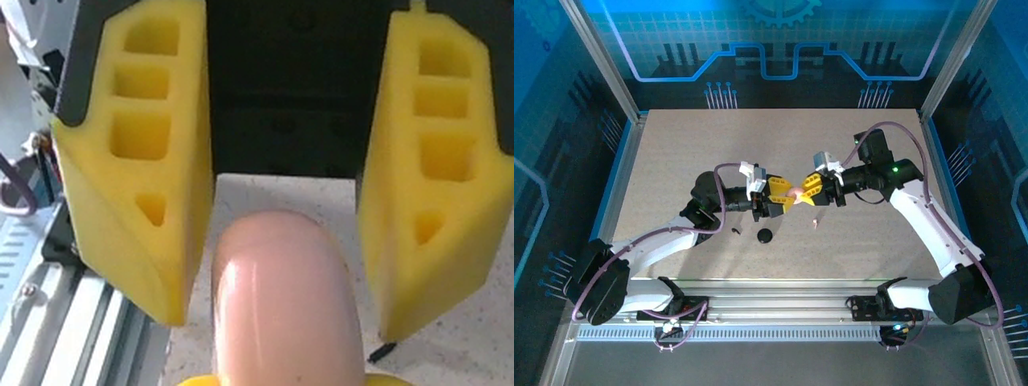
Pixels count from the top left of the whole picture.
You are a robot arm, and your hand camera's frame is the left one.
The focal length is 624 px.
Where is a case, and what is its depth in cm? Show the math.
Location: (284, 335)
Edges: (217, 378), (363, 357)
Span in pixels = sqrt((363 - 217)^2 + (378 - 357)^2) = 148 px
True span ≈ 2.0 cm
Depth = focal length * true span / span in pixels = 624 * 2.0 / 148 = 8.4 cm
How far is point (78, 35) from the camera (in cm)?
12.0
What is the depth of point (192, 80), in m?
0.117
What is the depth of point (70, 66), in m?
0.116
